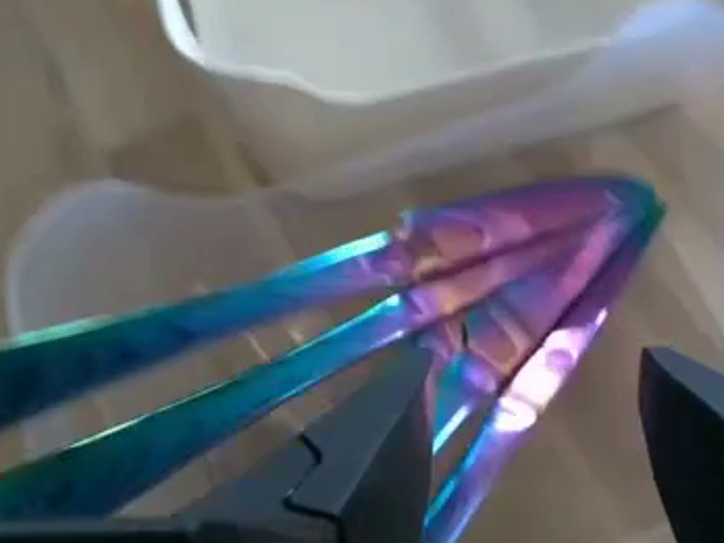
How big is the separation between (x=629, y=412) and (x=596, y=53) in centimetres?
11.7

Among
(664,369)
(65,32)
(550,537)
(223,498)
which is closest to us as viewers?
(223,498)

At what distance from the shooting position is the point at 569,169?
247 millimetres

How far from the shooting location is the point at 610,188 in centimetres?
23.0

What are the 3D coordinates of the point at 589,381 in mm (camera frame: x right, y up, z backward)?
(75, -37, -215)

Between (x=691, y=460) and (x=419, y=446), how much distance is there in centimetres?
3.5

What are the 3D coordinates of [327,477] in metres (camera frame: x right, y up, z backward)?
(-0.003, -0.019, -0.066)

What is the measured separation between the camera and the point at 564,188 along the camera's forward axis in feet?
0.758

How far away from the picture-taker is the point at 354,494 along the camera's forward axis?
2.45 inches

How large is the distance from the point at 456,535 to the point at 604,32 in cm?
20.4

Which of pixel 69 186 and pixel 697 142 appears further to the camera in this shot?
pixel 69 186

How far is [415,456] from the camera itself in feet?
0.279

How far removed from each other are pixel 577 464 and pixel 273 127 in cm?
14.0

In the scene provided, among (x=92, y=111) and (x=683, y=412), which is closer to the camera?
(x=683, y=412)

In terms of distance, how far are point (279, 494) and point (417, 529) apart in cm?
3.3

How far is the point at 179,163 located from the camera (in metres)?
0.269

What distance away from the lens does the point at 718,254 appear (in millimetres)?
226

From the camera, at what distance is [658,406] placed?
91 millimetres

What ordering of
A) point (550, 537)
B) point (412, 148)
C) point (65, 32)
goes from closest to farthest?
point (550, 537) < point (412, 148) < point (65, 32)

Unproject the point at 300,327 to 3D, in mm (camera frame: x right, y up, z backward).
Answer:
(-19, -19, -233)

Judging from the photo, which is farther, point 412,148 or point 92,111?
point 92,111

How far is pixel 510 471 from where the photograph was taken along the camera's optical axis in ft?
0.678
